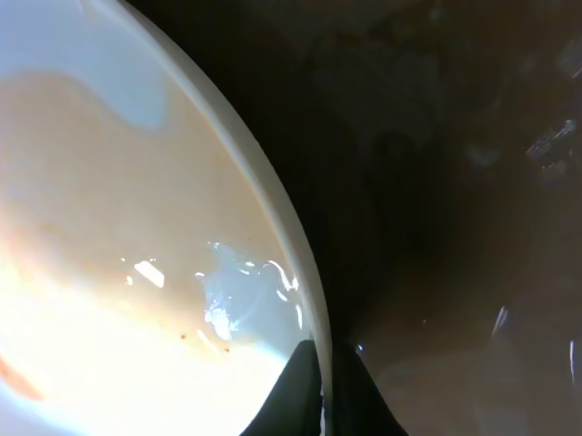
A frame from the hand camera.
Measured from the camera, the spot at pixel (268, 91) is 8.0 cm away.
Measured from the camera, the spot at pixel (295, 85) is 7.7 cm away.
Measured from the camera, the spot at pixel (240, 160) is 8.5 cm away.
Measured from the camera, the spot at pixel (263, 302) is 9.8 cm away.
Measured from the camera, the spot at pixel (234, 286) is 10.0 cm away.
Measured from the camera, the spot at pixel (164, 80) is 8.5 cm away.
